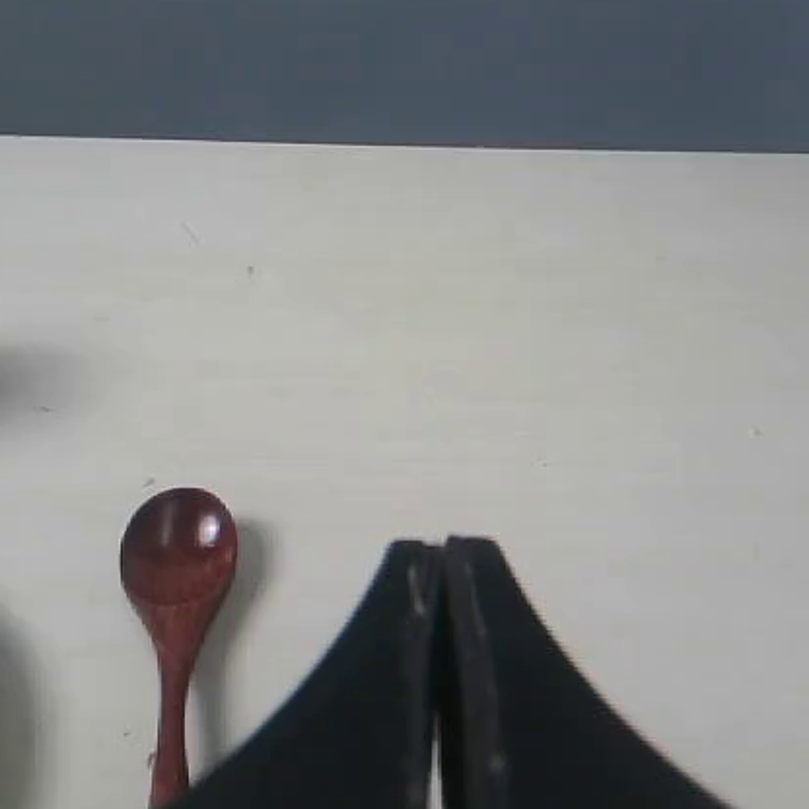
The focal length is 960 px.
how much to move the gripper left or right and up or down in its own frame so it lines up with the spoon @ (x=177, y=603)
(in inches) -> left by 3.4 in, down by 4.6 in
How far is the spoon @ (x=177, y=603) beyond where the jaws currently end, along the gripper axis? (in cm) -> 16.9 cm
